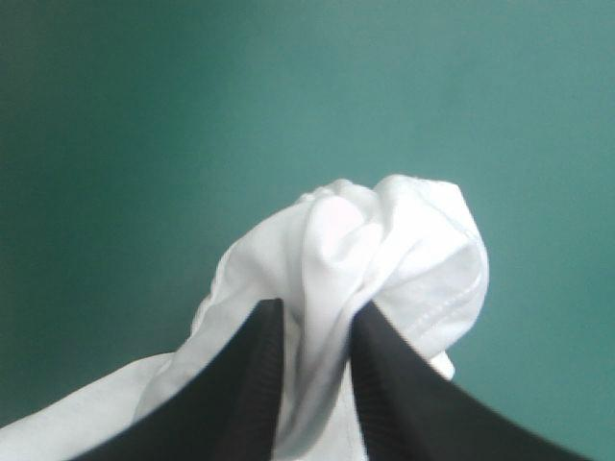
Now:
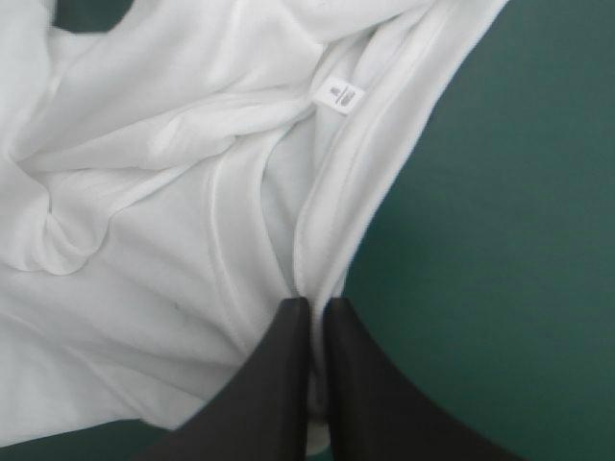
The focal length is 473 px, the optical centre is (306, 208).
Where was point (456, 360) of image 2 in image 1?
out of view
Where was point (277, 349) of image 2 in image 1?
on the gripper
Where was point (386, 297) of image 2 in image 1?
out of view
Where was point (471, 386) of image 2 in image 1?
out of view
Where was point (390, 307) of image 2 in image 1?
out of view
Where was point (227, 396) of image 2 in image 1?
on the gripper
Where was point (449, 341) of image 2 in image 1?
out of view
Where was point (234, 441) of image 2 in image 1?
on the gripper
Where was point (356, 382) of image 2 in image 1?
on the gripper
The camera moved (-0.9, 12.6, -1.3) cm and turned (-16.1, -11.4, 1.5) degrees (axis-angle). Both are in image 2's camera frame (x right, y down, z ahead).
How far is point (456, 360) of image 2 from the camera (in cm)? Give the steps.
Match in image 1: out of view, so can't triangulate
Depth by eye ≈ 23.7 cm
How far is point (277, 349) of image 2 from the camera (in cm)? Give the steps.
Match in image 1: it moves with the camera, so can't triangulate
Depth by eye ≈ 9.2 cm
